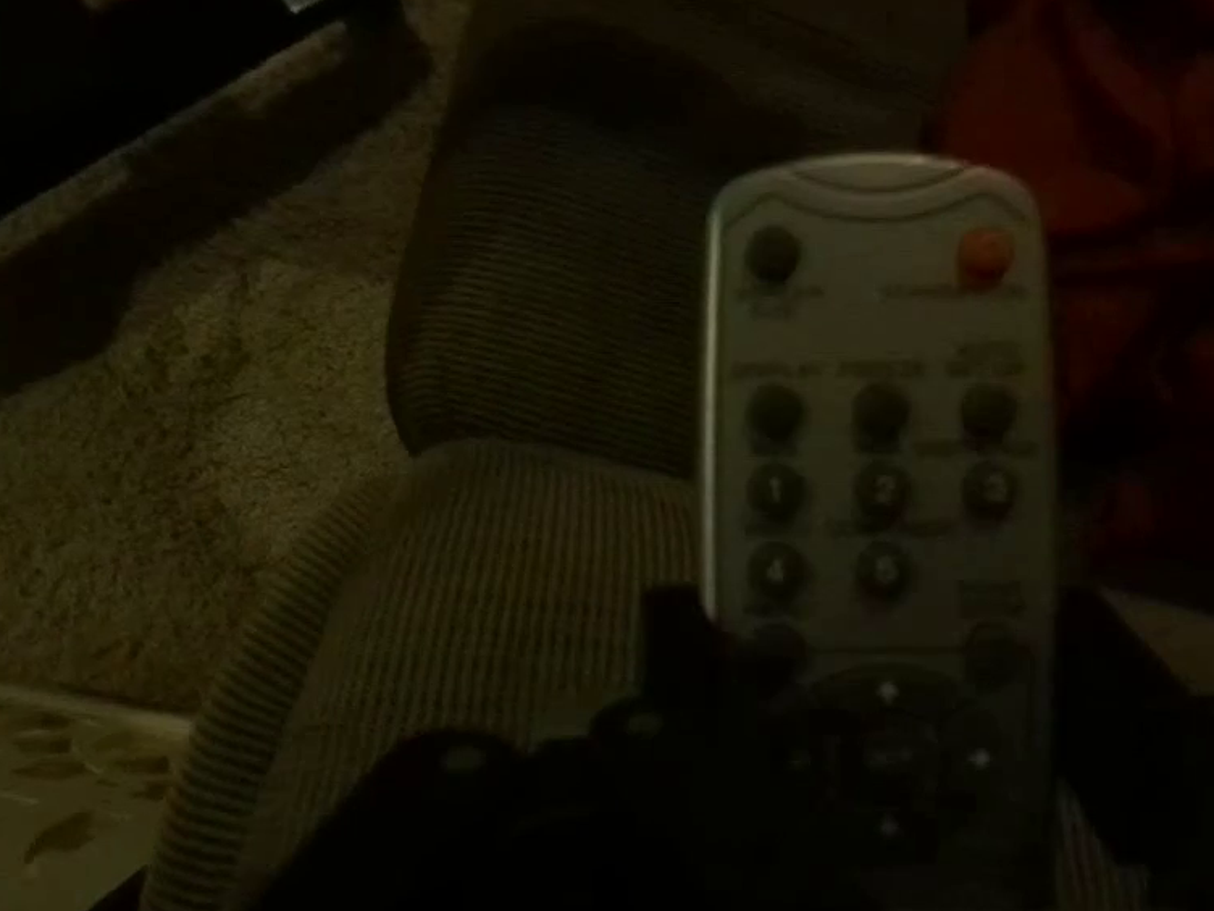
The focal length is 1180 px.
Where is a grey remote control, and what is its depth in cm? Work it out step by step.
Location: (880, 383)
Endpoints: (878, 155), (878, 881)
Size in pixels = 881 - 155 = 726 px
True size ≈ 9.5 cm
Distance = focal length × true size / size in pixels = 1180 × 9.5 / 726 = 15.4 cm
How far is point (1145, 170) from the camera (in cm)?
55.9
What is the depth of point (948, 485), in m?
0.16
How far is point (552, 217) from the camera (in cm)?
62.2
